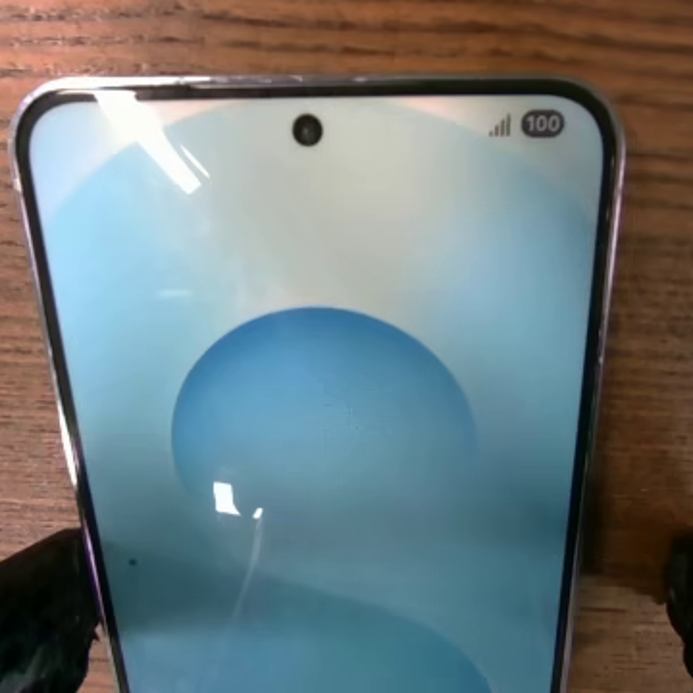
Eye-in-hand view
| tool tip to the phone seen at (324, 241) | 5.1 centimeters |
